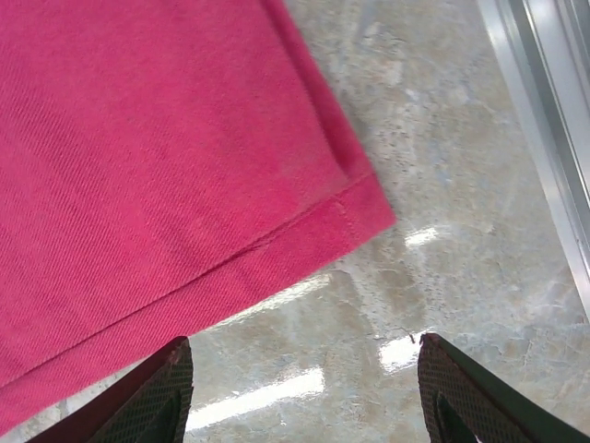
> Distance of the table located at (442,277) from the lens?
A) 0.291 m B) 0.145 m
B
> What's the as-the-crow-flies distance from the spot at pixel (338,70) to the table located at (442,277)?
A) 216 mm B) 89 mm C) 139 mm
B
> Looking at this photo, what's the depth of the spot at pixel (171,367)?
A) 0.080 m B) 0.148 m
A
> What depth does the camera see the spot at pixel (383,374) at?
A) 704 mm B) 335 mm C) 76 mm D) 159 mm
D
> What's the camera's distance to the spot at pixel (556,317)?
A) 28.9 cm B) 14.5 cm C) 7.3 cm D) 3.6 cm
B
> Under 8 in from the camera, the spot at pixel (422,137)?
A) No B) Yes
B
